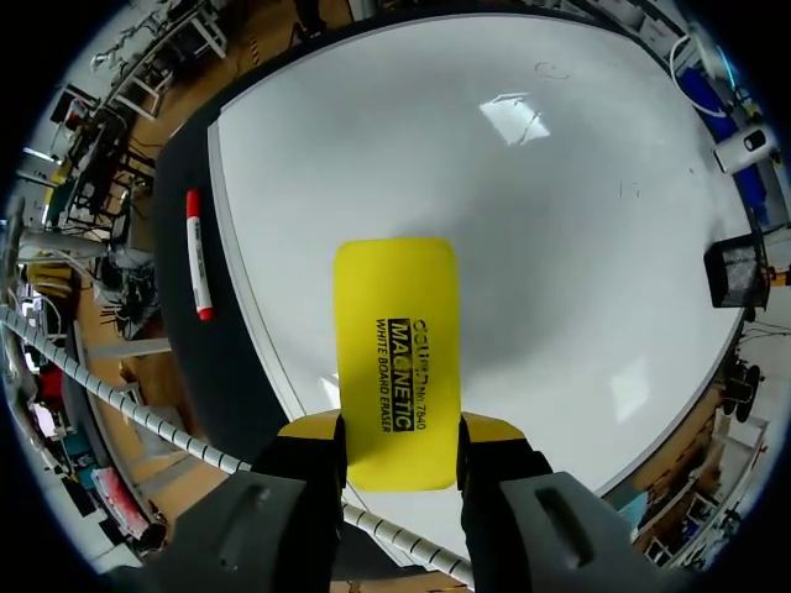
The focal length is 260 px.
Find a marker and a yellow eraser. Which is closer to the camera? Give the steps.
Marker: pixel (193, 198), depth ≈ 19.2 cm
Yellow eraser: pixel (397, 284), depth ≈ 9.1 cm
Comparison: 9.1 < 19.2
Closer to the camera: yellow eraser
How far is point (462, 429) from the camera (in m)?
0.089
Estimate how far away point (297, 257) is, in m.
0.181
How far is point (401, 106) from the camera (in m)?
0.179
